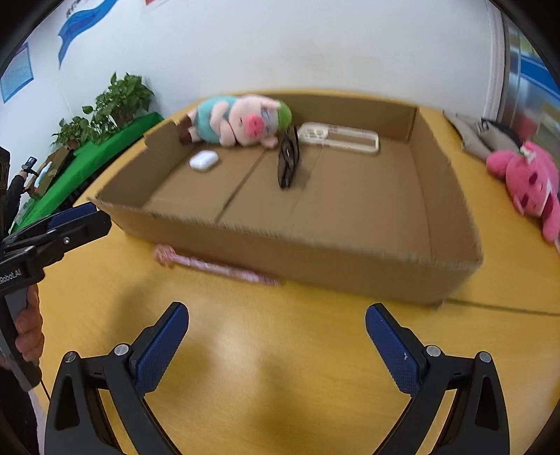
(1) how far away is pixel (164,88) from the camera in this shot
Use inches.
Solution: ~32.6 inches
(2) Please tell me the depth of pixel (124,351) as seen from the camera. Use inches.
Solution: ~2.4 inches
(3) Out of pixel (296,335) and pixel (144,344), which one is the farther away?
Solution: pixel (296,335)
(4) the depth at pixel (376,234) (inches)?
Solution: ~8.5 inches
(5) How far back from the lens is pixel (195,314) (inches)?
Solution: ~7.5 inches
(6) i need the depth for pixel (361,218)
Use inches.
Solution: ~9.2 inches
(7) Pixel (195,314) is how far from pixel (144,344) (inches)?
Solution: ~5.1 inches
